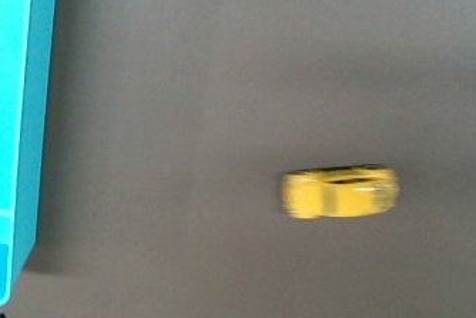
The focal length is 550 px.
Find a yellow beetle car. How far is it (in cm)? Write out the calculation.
Pixel: (341, 191)
Endpoints: (282, 195), (397, 188)
Span in pixels = √((397 − 282)² + (195 − 188)²) = 115 px
Actual span ≈ 11.4 cm
Depth = focal length × actual span ÷ span in pixels = 550 × 11.4 ÷ 115 = 54.5 cm
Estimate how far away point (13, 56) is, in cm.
54.5
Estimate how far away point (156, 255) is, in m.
0.594
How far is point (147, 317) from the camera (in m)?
0.613
